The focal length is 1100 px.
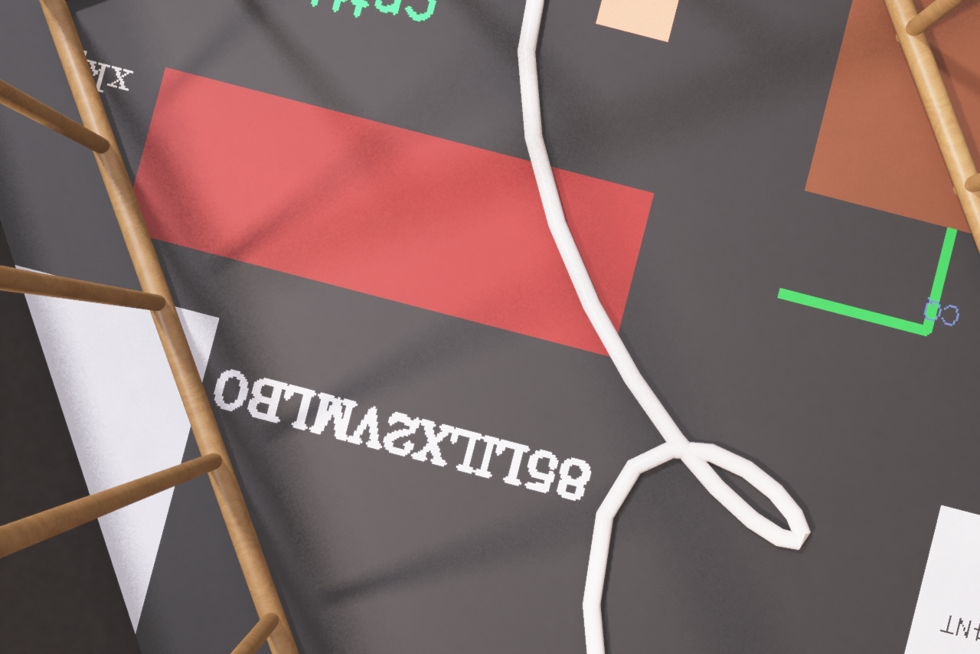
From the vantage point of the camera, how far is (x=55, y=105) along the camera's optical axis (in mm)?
330

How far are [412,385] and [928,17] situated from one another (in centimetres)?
18.1

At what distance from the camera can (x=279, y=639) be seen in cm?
31.8

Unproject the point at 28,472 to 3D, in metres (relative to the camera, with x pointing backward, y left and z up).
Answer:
(-0.291, 0.122, -0.039)

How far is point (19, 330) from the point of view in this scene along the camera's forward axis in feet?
1.03

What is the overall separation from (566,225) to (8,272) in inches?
6.36

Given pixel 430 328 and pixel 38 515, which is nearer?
pixel 38 515

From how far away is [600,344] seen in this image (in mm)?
328

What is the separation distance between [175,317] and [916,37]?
23.3 centimetres

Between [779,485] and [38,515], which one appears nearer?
[38,515]

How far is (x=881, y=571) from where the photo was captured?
1.071 ft

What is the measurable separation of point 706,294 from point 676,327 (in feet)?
0.04

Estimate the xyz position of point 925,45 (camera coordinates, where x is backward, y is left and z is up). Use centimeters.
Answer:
(-32.2, -12.8, 8.3)

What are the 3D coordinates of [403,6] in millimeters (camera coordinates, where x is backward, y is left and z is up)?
(-331, 26, 97)

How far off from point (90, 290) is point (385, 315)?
0.09 m

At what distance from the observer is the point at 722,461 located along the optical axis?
322 mm

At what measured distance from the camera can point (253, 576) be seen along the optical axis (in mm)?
318

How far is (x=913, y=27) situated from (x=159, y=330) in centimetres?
23.6

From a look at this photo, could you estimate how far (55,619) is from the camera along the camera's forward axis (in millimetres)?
278

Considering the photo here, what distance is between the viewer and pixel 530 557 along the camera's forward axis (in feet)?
1.07
